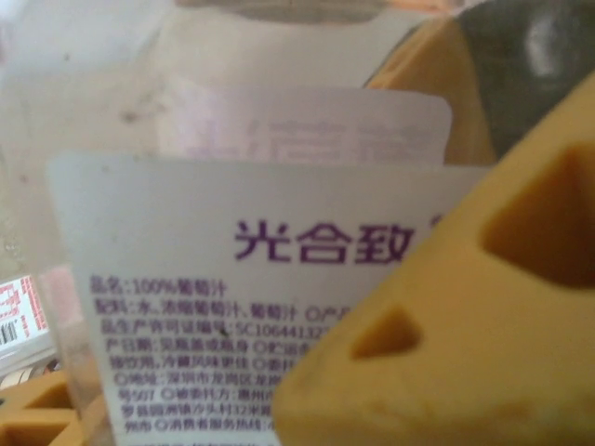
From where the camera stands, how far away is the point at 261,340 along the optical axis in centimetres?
4.7

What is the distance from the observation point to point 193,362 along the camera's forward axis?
0.156ft

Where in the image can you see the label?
[280, 279]

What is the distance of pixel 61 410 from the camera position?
0.200 ft

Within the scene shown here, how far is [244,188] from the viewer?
0.138ft

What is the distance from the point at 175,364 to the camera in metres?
0.048

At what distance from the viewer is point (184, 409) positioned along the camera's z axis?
4.9cm

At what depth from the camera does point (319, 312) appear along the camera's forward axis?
0.150 ft

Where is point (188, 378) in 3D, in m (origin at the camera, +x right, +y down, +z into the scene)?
(-0.014, 0.021, 0.048)

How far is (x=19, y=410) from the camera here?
60 mm

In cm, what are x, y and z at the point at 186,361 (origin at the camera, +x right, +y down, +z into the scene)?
(-1.4, 1.9, 4.8)
